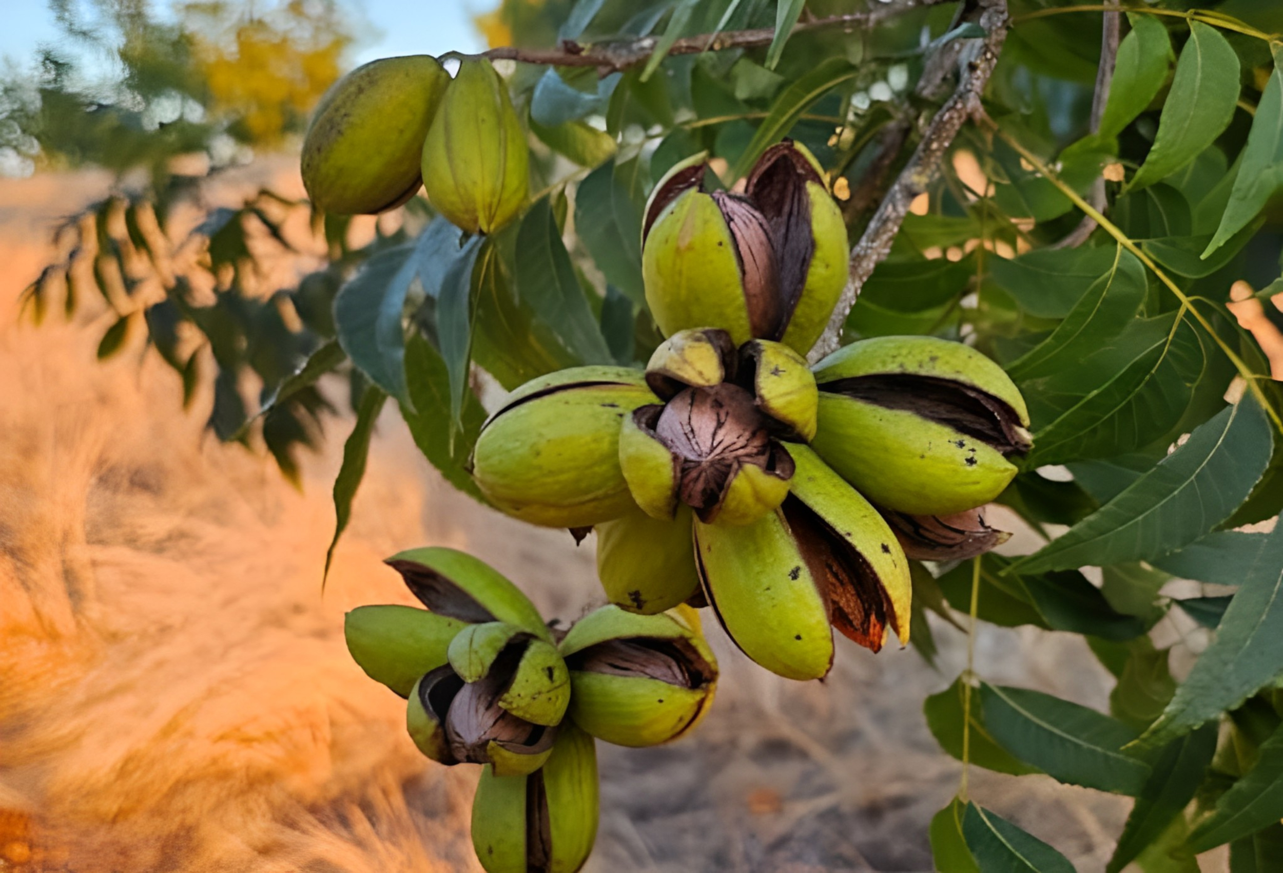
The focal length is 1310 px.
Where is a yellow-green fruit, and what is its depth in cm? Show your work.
Position in the image: (806, 574)
Edges: (711, 605), (898, 543)
Size in pixels = sqrt((898 - 711)**2 + (605 - 543)**2) = 197 px
Actual size ~ 3.7 cm
Depth = focal length * actual size / size in pixels = 1310 * 3.7 / 197 = 24.6 cm
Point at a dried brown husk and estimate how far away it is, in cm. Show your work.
Position in the image: (940, 404)
Edges: (822, 384), (1028, 433)
Size in pixels = sqrt((1028 - 822)**2 + (433 - 384)**2) = 212 px
Actual size ~ 4.1 cm
Depth = focal length * actual size / size in pixels = 1310 * 4.1 / 212 = 25.3 cm
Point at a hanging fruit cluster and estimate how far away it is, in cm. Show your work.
Position in the image: (761, 434)
Edges: (542, 376), (992, 546)
Size in pixels = sqrt((992 - 542)**2 + (546 - 376)**2) = 481 px
Actual size ~ 9.3 cm
Depth = focal length * actual size / size in pixels = 1310 * 9.3 / 481 = 25.3 cm
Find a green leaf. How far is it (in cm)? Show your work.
Position in the image: (1169, 497)
Edges: (1023, 571), (1269, 430)
Size in pixels = sqrt((1269 - 1023)**2 + (571 - 430)**2) = 284 px
Actual size ~ 7.3 cm
Depth = focal length * actual size / size in pixels = 1310 * 7.3 / 284 = 33.7 cm
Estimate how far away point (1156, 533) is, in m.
0.333
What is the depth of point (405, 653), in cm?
33.3
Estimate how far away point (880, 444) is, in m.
0.252
